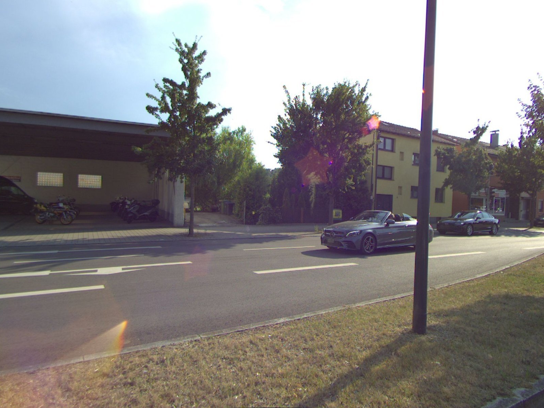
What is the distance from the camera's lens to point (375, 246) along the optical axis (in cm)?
1095

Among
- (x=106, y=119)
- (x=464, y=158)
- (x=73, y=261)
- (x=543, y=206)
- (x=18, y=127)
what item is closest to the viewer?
(x=73, y=261)

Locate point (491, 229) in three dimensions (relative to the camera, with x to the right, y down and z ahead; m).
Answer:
(13.93, 1.57, 21.24)

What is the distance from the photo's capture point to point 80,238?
40.5 feet

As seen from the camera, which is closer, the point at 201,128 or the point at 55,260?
the point at 55,260

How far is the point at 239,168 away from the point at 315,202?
22.9 feet

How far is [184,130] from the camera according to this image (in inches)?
577

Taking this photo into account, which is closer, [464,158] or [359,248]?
[359,248]

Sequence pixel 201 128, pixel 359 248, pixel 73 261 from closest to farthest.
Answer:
pixel 73 261 → pixel 359 248 → pixel 201 128

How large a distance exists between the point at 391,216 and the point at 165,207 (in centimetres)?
1512

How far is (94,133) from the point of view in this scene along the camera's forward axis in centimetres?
1963

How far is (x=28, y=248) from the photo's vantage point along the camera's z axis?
32.9ft

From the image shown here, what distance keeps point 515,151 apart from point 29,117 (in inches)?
1422

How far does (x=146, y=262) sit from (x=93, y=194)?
96.0 ft

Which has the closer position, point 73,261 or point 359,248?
point 73,261

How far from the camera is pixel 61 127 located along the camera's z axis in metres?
18.5

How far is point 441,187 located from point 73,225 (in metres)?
29.6

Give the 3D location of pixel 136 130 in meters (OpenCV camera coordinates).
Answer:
(-6.92, -3.64, 17.14)

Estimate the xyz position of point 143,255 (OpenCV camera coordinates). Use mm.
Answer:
(-3432, 1329, 8920)

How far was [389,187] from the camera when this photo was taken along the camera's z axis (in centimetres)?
2739

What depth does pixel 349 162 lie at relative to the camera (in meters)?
19.9

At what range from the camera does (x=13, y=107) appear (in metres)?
14.4

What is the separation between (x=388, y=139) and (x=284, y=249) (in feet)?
66.8
